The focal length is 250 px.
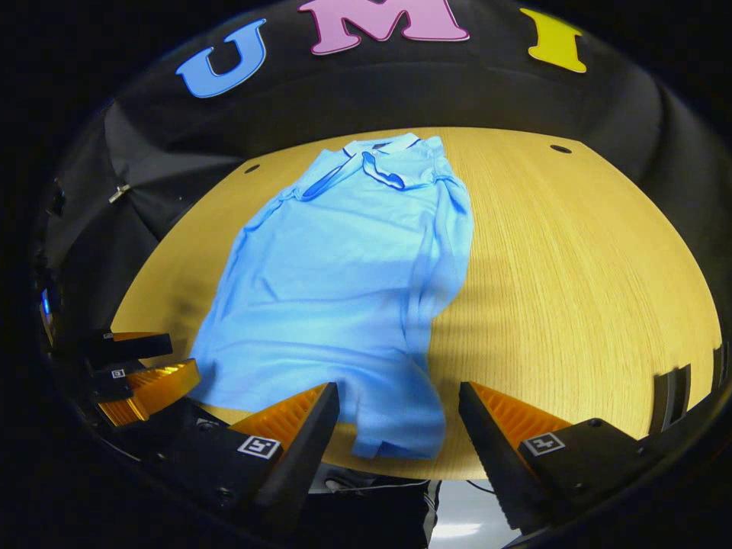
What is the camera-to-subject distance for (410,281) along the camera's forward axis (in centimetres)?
20.4

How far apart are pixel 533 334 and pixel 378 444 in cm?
14.4

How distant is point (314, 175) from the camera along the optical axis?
1.351 feet

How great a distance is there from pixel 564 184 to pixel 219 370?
515mm

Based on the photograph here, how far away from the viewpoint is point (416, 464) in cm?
11.0

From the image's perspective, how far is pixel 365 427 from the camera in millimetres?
131

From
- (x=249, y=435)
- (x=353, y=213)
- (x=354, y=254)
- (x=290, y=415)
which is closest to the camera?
(x=249, y=435)

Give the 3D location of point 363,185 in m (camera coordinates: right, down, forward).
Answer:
(-0.007, -0.149, 0.341)

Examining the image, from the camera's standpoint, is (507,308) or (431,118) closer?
(507,308)

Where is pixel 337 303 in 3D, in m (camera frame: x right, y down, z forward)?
(-0.025, 0.028, 0.208)

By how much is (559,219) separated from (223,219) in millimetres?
550

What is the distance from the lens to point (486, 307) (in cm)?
17.4

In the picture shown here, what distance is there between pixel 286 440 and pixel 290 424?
1.5cm

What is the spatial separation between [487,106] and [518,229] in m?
0.49

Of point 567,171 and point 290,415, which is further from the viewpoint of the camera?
point 567,171

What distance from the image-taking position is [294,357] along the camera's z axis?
0.587ft

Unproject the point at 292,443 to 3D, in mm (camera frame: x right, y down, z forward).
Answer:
(-33, 77, 74)

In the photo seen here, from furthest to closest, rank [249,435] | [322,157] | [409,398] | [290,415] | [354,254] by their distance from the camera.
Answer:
1. [322,157]
2. [354,254]
3. [409,398]
4. [290,415]
5. [249,435]

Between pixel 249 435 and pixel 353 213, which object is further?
pixel 353 213

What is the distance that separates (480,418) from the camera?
8.8 cm

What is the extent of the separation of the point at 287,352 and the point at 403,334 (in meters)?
0.10

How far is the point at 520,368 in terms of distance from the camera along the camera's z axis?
13.4 centimetres

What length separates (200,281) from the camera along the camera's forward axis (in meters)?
0.29
